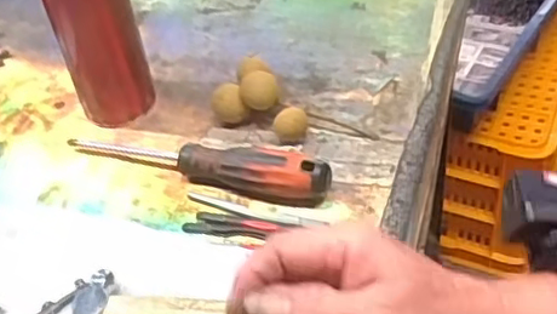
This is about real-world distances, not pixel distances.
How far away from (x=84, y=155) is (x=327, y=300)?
299 millimetres

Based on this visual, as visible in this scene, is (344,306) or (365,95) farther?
(365,95)

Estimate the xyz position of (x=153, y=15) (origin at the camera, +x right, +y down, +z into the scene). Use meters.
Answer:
(-0.121, -0.137, 0.694)

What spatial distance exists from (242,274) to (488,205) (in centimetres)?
77.0

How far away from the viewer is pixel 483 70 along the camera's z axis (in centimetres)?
103.1

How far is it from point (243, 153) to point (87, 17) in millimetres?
151

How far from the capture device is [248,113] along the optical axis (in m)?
0.55

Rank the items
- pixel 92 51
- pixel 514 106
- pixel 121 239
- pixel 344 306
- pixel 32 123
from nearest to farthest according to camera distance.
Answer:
pixel 344 306 → pixel 121 239 → pixel 92 51 → pixel 32 123 → pixel 514 106

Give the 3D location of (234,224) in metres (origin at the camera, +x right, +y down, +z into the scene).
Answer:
(-0.029, 0.045, 0.482)

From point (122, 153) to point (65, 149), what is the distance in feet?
0.15

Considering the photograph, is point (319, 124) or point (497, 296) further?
point (319, 124)

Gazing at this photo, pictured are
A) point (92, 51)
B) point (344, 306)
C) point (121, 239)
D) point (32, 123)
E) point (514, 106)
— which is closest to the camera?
point (344, 306)

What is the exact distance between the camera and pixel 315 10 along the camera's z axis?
672 millimetres

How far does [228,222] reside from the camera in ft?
1.59

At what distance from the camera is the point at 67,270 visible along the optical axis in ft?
1.50

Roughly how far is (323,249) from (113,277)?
184 mm

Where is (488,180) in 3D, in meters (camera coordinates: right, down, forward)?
(0.291, 0.032, 0.997)

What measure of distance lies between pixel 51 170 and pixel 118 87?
80mm

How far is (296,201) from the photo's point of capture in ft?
1.59

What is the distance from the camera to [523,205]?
326 millimetres

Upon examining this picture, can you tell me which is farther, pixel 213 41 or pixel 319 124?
pixel 213 41

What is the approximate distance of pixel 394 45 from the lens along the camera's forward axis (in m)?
0.61

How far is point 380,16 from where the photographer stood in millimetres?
644
